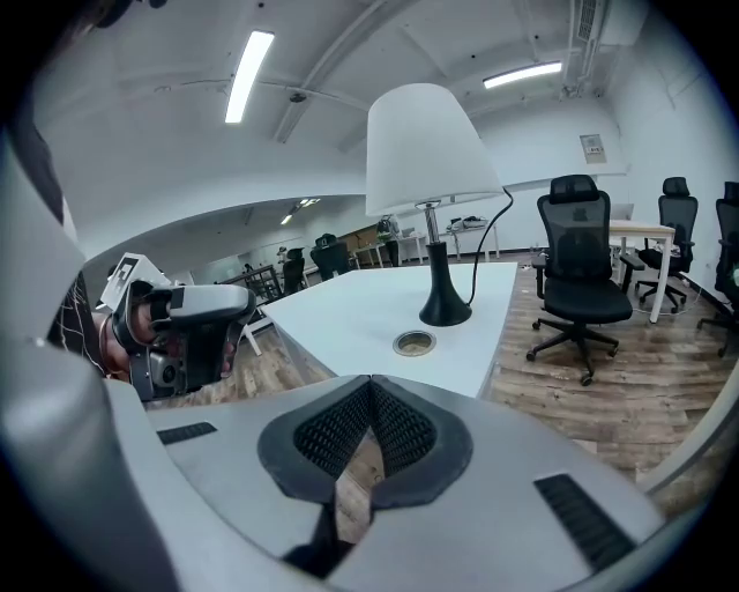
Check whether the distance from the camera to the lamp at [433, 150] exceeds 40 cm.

no

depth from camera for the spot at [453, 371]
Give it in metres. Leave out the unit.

0.194

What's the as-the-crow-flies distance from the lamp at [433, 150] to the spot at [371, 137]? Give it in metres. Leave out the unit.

0.111

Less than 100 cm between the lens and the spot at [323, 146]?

no

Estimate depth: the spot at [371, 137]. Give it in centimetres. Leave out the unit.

21.6

